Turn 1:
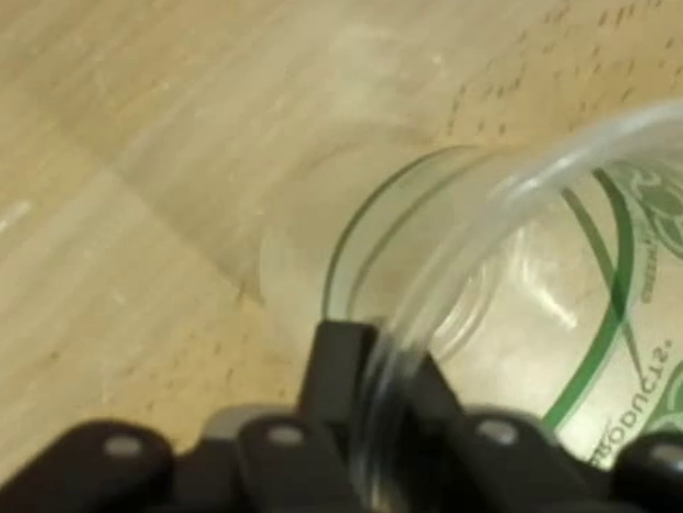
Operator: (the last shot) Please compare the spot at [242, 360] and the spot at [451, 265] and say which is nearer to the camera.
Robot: the spot at [451, 265]
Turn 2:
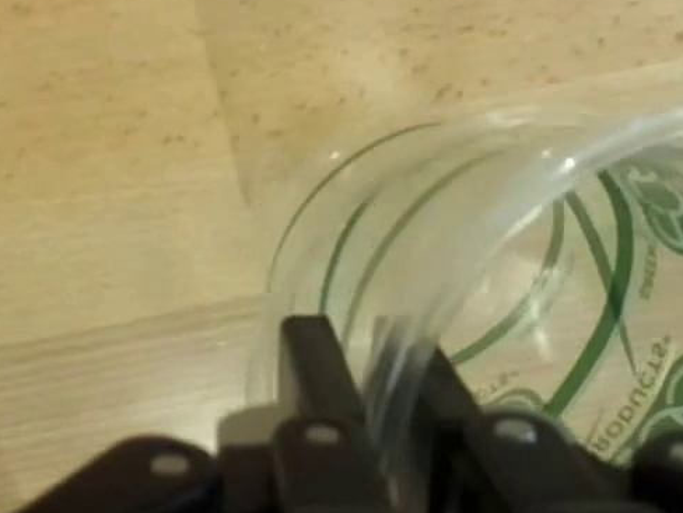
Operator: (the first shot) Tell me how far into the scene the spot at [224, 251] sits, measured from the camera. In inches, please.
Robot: 9.6 in
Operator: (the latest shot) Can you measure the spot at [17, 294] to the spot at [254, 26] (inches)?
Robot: 3.8 in
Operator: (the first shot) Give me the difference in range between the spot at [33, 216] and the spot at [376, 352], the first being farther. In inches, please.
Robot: 3.0 in
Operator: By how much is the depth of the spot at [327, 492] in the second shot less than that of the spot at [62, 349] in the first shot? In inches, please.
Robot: 5.2 in
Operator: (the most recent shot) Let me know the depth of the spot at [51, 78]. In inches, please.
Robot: 10.3 in
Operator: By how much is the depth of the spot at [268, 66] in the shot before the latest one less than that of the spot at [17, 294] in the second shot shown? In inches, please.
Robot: 1.6 in
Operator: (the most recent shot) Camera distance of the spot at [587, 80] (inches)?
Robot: 11.3 in
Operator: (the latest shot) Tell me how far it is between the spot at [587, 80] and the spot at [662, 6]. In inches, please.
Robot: 1.0 in
